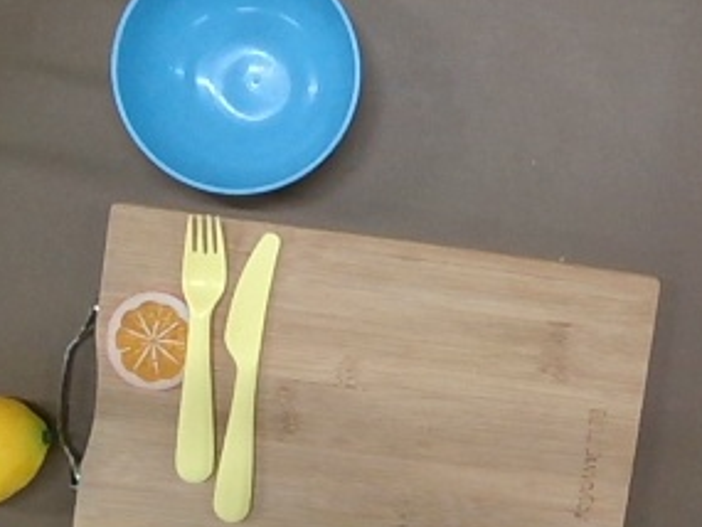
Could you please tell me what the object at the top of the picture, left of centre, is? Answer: A blue bowl
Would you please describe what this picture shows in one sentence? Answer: A yellow fork and knife lie on a wooden cutting board decorated with an orange slice, with a blue bowl above it and part of a yellow fruit at the left edge.
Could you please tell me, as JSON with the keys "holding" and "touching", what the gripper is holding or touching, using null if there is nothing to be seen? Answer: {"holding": null, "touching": null}
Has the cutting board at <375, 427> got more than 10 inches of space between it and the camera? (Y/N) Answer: Y.
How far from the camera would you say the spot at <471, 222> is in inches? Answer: 22.7
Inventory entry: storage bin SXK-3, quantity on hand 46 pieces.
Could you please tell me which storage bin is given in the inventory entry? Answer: SXK-3
